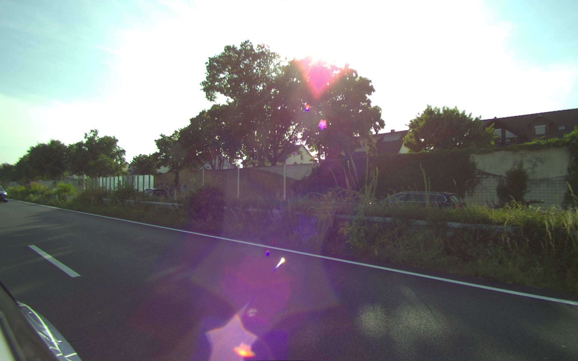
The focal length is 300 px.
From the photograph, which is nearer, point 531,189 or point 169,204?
point 169,204

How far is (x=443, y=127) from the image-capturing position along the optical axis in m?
19.6

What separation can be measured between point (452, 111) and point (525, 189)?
295 inches

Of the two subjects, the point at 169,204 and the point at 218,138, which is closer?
the point at 169,204

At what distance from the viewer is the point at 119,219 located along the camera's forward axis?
13647 mm

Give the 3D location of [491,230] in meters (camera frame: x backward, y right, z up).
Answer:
(-5.40, 3.71, -0.90)

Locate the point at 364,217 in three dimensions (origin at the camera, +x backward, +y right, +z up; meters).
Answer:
(-6.92, 1.83, -0.86)

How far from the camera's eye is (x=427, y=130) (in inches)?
793

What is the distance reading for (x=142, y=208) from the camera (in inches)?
578

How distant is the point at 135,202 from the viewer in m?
15.3

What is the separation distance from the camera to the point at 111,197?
17.6m

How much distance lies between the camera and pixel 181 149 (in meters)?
38.7

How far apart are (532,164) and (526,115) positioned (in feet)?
88.0

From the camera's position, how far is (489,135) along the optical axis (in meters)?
20.0

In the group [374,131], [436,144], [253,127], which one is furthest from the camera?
[253,127]

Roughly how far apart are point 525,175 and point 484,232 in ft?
40.5

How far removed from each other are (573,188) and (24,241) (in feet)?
68.8

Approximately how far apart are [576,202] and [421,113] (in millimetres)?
10748

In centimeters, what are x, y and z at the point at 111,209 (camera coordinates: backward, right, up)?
(-1507, -868, -146)

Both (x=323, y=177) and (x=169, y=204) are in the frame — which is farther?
(x=323, y=177)

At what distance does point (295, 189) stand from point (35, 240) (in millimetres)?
17700

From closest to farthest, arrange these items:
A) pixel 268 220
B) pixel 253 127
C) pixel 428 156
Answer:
pixel 268 220, pixel 428 156, pixel 253 127

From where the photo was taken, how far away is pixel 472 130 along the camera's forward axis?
1984 cm
